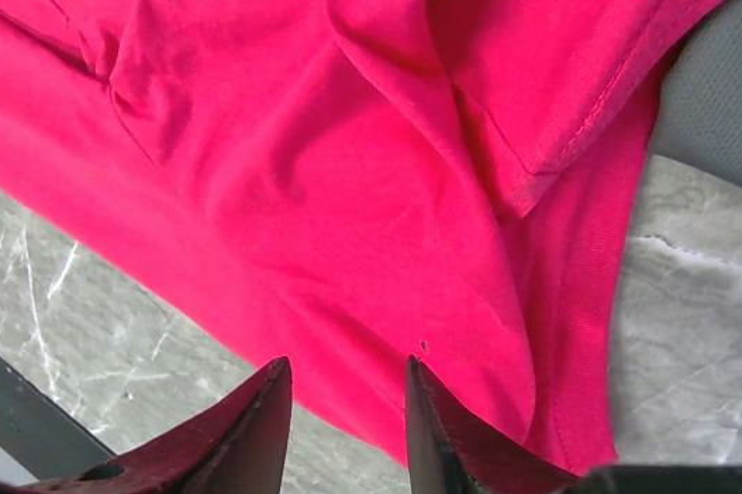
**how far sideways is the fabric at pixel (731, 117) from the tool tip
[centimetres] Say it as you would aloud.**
Right by ten centimetres

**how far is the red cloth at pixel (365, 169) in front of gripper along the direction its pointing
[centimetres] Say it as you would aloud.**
Eight centimetres

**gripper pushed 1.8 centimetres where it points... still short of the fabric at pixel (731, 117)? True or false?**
True

